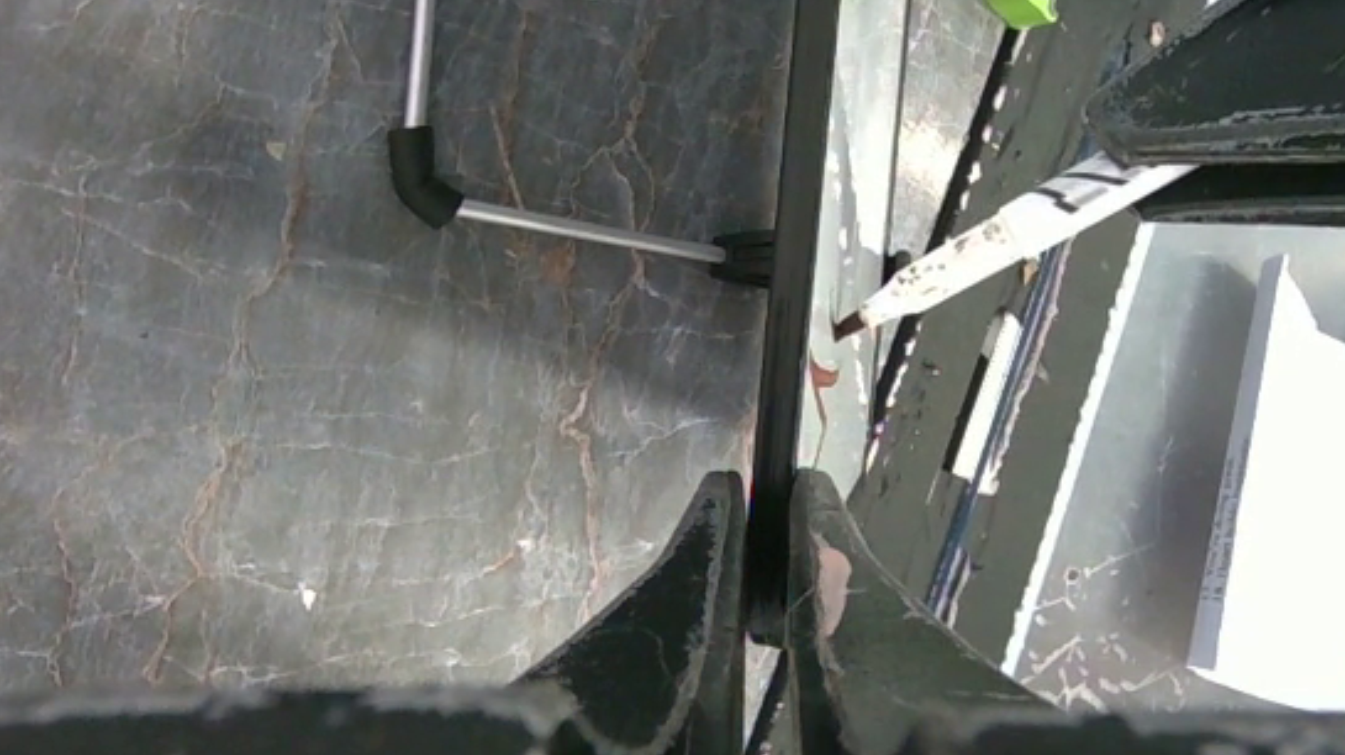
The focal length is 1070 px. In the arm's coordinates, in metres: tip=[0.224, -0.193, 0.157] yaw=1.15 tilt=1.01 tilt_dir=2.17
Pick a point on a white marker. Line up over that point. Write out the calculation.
White marker: at (1094, 188)
Where the gripper would land: (385, 408)
Offset right in the picture ≈ 0.061 m
Offset up in the picture ≈ 0.045 m
Picture right, in the arm's axes = (cos(yaw), sin(yaw)) = (cos(1.15), sin(1.15)) = (0.408, 0.913)
Picture up, in the arm's axes = (-sin(yaw), cos(yaw)) = (-0.913, 0.408)
Move = offset right × picture right + offset up × picture up = 0.061 × (0.408, 0.913) + 0.045 × (-0.913, 0.408) = (-0.016, 0.074) m
New position = tip + move = (0.224, -0.193) + (-0.016, 0.074) = (0.208, -0.119) m
Length of the move = √((-0.016)² + 0.074²) = 0.076 m
Already lined up (within 0.02 m)? 0.076 ≥ 0.02, so no
